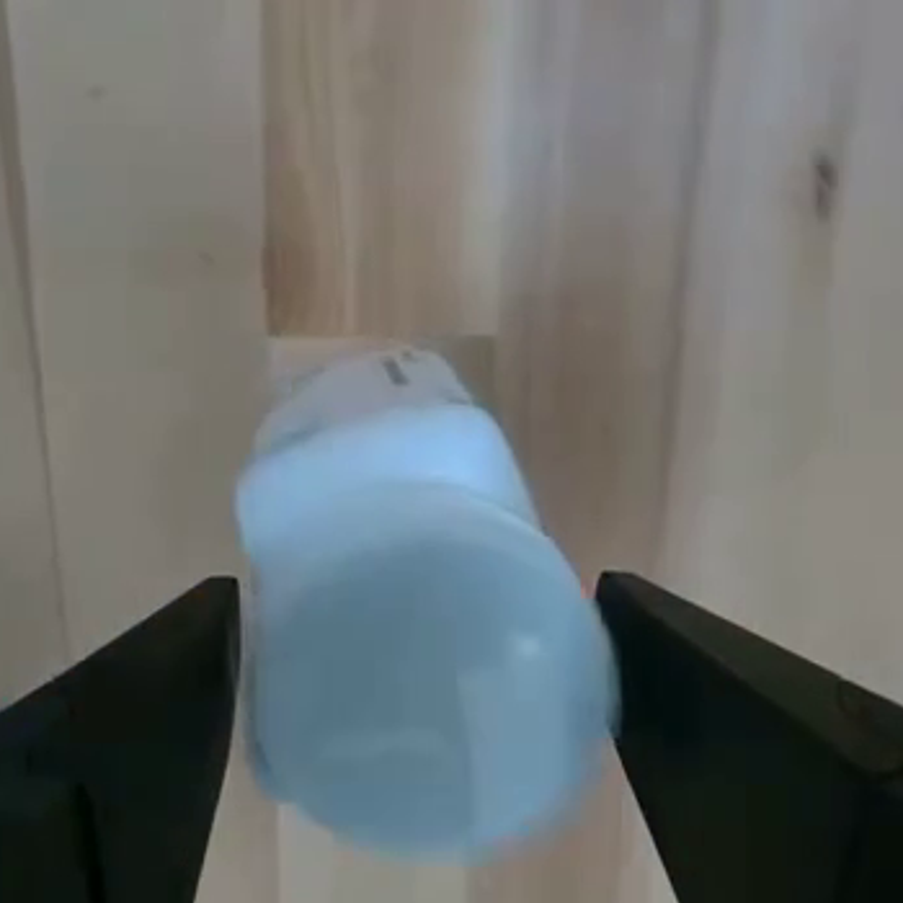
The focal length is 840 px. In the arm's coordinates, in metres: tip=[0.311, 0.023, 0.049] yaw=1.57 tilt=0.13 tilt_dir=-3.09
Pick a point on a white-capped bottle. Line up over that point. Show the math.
White-capped bottle: pixel (408, 620)
Where the gripper would land: (420, 613)
Error right in the picture ≈ -0.003 m
Error up in the picture ≈ 0.008 m
Picture right, in the arm's axes = (cos(yaw), sin(yaw)) = (cos(1.57), sin(1.57)) = (0.001, 1.000)
Picture up, in the arm's axes = (-sin(yaw), cos(yaw)) = (-1.000, 0.001)
Move = error right × picture right + error up × picture up = -0.003 × (0.001, 1.000) + 0.008 × (-1.000, 0.001) = (-0.008, -0.003) m
Goal = tip + move = (0.311, 0.023) + (-0.008, -0.003) = (0.303, 0.020) m
Length of the move = √((-0.008)² + (-0.003)²) = 0.009 m
Lined up before moving (within 0.02 m)? 0.009 < 0.02, so yes
